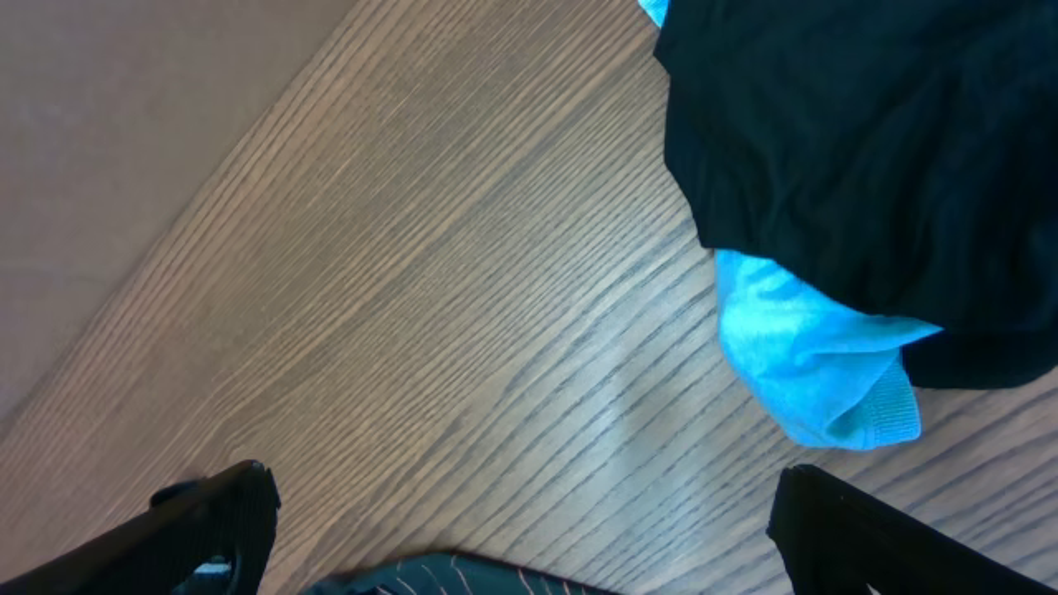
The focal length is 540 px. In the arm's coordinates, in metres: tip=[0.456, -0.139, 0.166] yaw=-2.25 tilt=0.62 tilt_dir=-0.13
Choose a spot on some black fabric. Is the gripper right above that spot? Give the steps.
Black fabric: pixel (862, 126)
Where the gripper would land: (653, 400)
Gap right in the image ≈ 0.083 m
Gap up in the image ≈ 0.108 m
Image right, in the arm's axes = (cos(yaw), sin(yaw)) = (cos(-2.25), sin(-2.25)) = (-0.628, -0.778)
Image up, in the arm's axes = (-sin(yaw), cos(yaw)) = (0.778, -0.628)
Move = gap right × image right + gap up × image up = 0.083 × (-0.628, -0.778) + 0.108 × (0.778, -0.628) = (0.032, -0.132) m
New position = tip + move = (0.456, -0.139) + (0.032, -0.132) = (0.488, -0.271) m
Distance to move = √(0.032² + (-0.132)²) = 0.136 m
Lined up (within 0.02 m)? 0.136 ≥ 0.02, so no
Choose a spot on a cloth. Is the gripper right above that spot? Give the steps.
Cloth: pixel (814, 352)
Where the gripper would land: (653, 400)
Gap right in the image ≈ 0.066 m
Gap up in the image ≈ 0.024 m
Image right, in the arm's axes = (cos(yaw), sin(yaw)) = (cos(-2.25), sin(-2.25)) = (-0.628, -0.778)
Image up, in the arm's axes = (-sin(yaw), cos(yaw)) = (0.778, -0.628)
Move = gap right × image right + gap up × image up = 0.066 × (-0.628, -0.778) + 0.024 × (0.778, -0.628) = (-0.023, -0.066) m
New position = tip + move = (0.456, -0.139) + (-0.023, -0.066) = (0.433, -0.205) m
Distance to move = √((-0.023)² + (-0.066)²) = 0.070 m
Lined up (within 0.02 m)? 0.070 ≥ 0.02, so no
